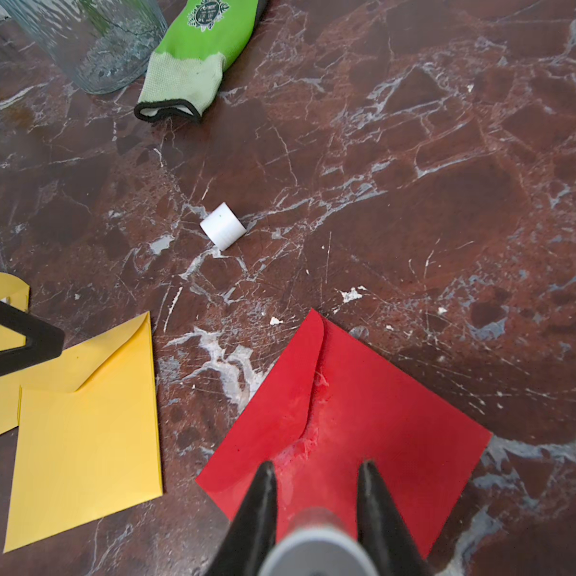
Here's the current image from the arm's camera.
Edge to edge, how wide is the cap? No need to be exact.
=> 2 cm
From where the camera stands, is the glue stick or the red envelope closer?
=> the glue stick
distance from camera to the bench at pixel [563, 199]? No need to be exact.
=> 19 cm
